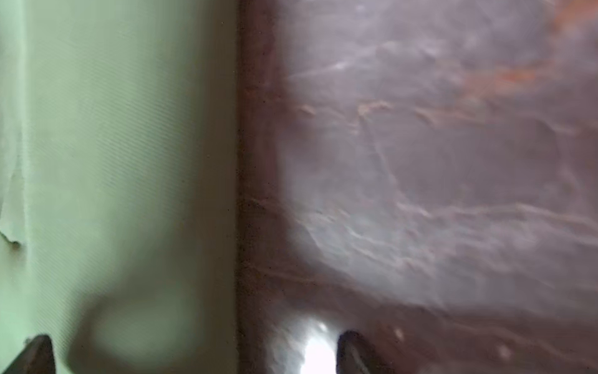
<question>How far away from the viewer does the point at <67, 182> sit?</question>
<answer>~9.4 cm</answer>
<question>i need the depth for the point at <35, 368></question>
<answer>~7.9 cm</answer>
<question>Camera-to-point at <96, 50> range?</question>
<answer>~8.7 cm</answer>
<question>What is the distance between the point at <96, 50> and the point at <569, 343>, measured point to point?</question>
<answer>~10.6 cm</answer>
